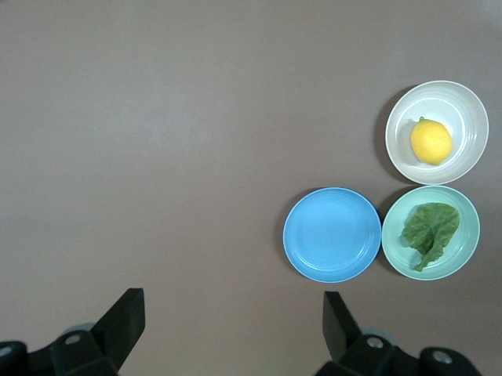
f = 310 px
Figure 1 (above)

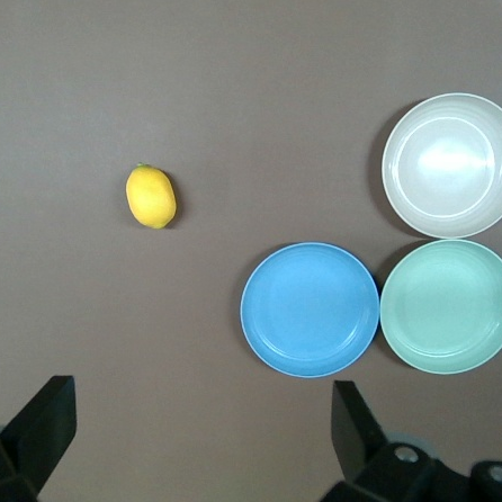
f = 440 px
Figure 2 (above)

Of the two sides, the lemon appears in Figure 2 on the left.
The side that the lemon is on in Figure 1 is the right.
